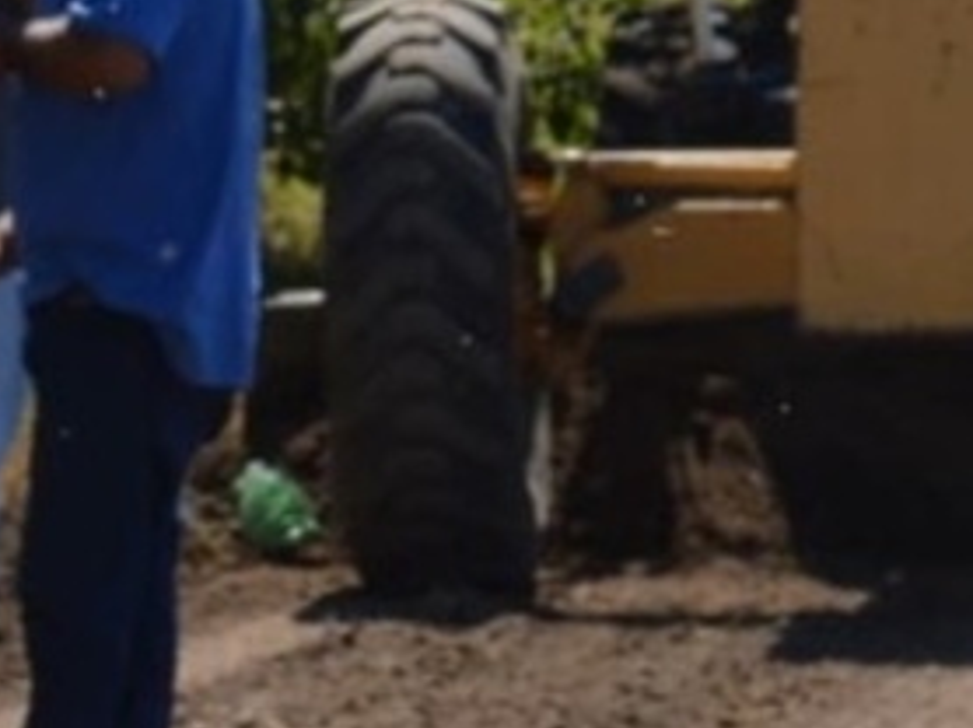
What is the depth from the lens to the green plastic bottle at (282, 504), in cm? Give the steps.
Opposite edges: (271, 463), (271, 560)
Real size across the view ≈ 21.3 cm
Size in pixels = 560 - 463 = 97 px
Focal length ≈ 6770 px
Distance = focal length * real size / size in pixels = 6770 * 21.3 / 97 = 1486.6 cm
